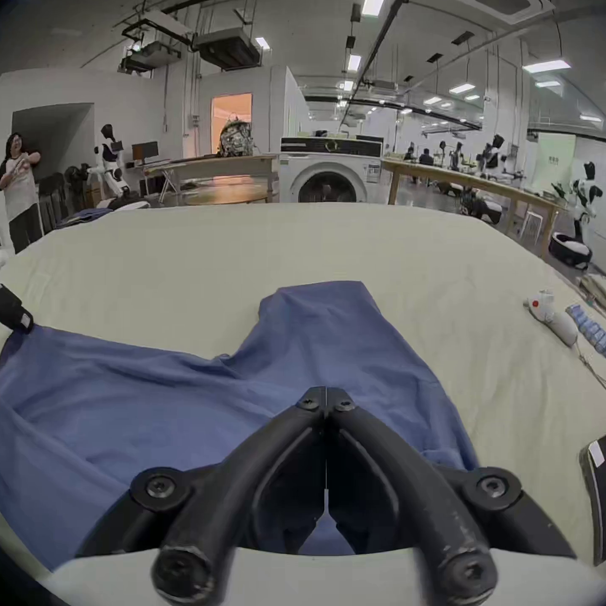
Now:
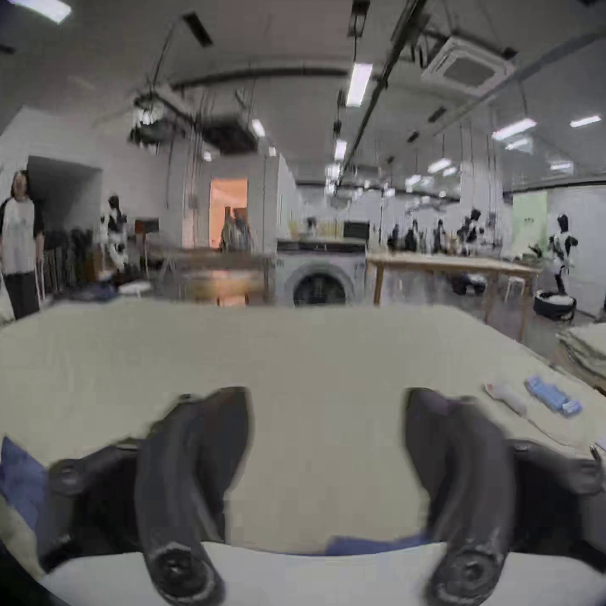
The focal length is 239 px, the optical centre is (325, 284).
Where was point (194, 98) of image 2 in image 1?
[189, 19]
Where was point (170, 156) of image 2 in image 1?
[166, 80]
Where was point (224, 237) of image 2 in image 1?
[224, 141]
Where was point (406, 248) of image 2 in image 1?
[422, 163]
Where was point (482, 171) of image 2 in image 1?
[508, 102]
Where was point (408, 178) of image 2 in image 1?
[427, 97]
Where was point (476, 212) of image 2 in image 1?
[499, 139]
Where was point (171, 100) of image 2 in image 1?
[164, 24]
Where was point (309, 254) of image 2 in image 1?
[318, 153]
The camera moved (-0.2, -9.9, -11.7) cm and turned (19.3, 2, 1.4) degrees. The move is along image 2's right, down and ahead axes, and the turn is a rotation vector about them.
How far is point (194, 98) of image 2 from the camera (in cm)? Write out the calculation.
Same point in image 1: (189, 19)
Lens distortion: too large to triangulate
Depth ≈ 428.0 cm
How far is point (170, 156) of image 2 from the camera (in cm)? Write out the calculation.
Same point in image 1: (166, 80)
Lens distortion: too large to triangulate
Depth ≈ 484.3 cm
